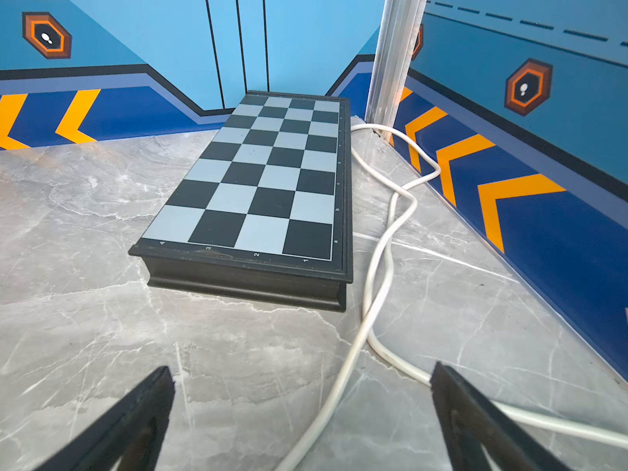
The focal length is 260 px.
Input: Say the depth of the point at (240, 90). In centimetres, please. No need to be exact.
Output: The distance between the lens and the point at (240, 90) is 40 centimetres.
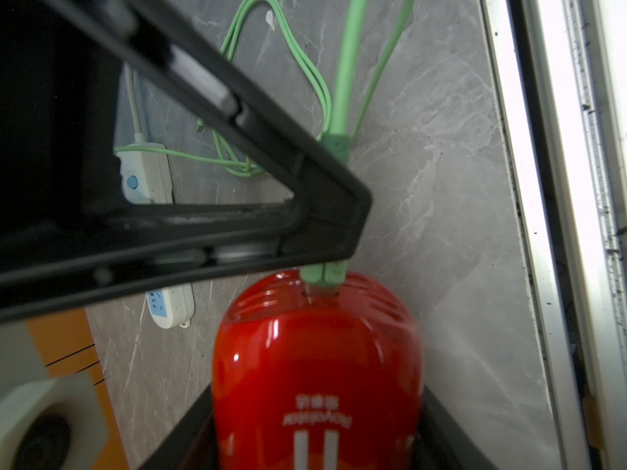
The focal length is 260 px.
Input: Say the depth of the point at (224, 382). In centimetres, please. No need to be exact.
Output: The distance between the lens and the point at (224, 382) is 6 centimetres.
